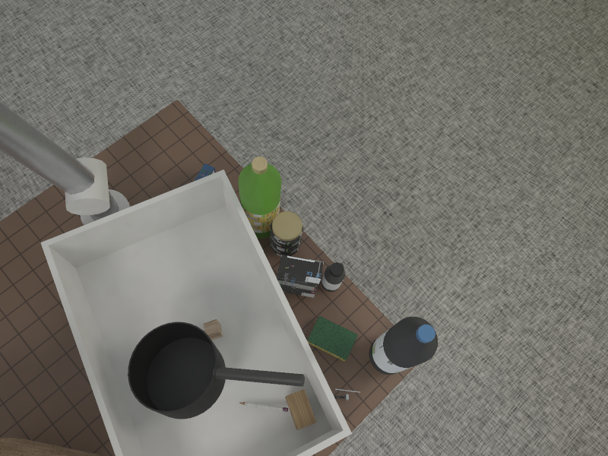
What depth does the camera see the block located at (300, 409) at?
3.6 feet
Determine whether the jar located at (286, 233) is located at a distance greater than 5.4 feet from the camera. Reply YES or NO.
NO
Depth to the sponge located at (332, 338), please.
3.9 feet
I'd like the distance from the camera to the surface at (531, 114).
8.3 feet
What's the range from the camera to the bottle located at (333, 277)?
3.8 feet
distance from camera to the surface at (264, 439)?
3.7 feet
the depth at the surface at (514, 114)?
8.3 feet
